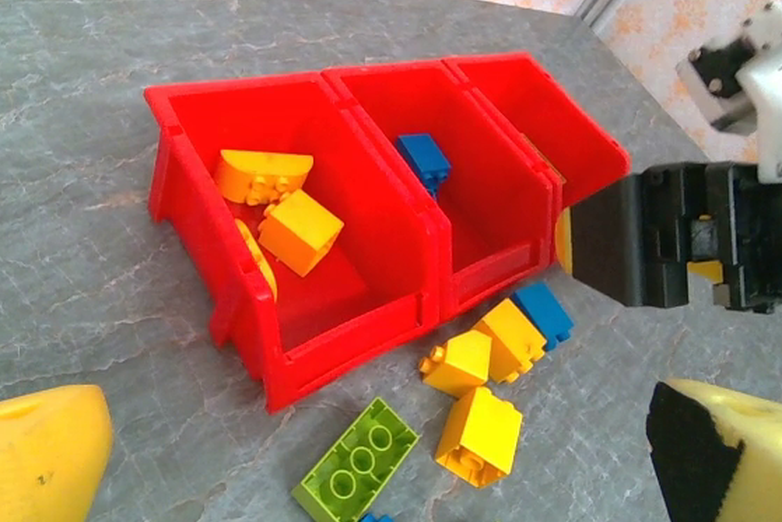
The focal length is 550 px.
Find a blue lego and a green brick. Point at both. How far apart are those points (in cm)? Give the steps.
Blue lego: at (535, 300), depth ≈ 38.3 cm
Green brick: at (344, 482), depth ≈ 27.0 cm
Offset across the image ≈ 14.6 cm
Depth offset = 38.3 - 27.0 = 11.3 cm
Distance = √(offset across the image² + depth offset²) = √(14.6² + 11.3²) = 18.5 cm
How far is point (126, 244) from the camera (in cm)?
32.4
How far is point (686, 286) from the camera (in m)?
0.244
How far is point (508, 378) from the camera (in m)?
0.358
